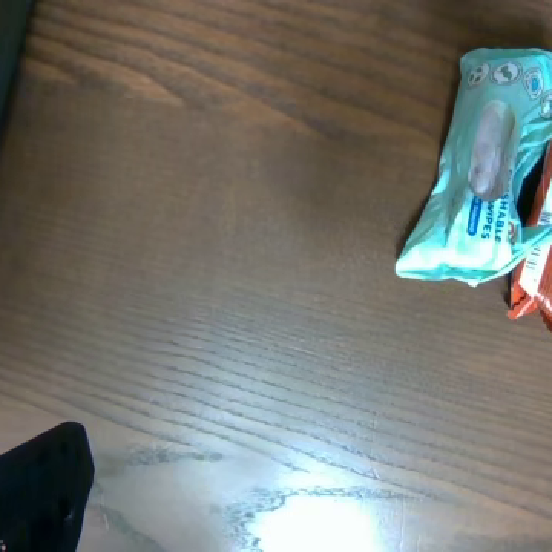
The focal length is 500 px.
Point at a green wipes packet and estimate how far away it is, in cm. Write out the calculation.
Pixel: (526, 97)
Edge pixels: (468, 283), (542, 51)
Size in pixels = √((542 − 468)² + (283 − 51)²) = 244 px
Real size ≈ 11.1 cm
Depth = focal length × real size / size in pixels = 500 × 11.1 / 244 = 22.7 cm
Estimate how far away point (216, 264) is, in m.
0.270
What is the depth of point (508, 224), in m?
0.228
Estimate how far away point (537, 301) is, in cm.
24.7
